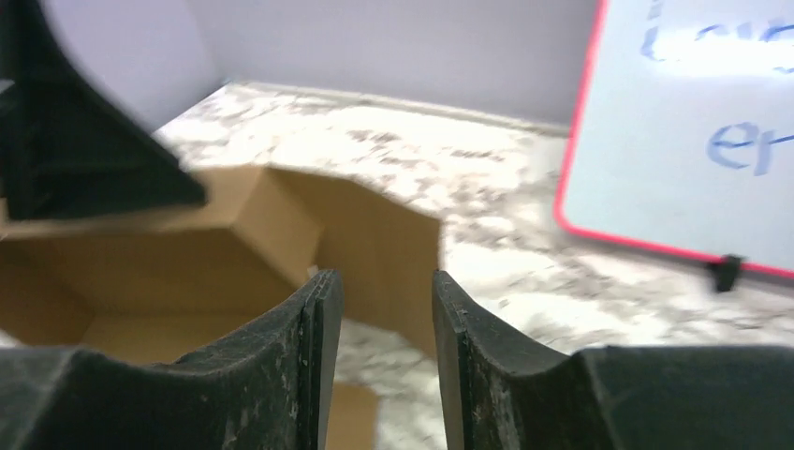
the whiteboard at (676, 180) camera distance: 14.3 inches.
left/right shift for the cardboard at (136, 285): Left 8.7 inches.
the whiteboard sideways correction: Right 10.1 inches.
end effector approach distance the cardboard at (136, 285): 4.1 inches.
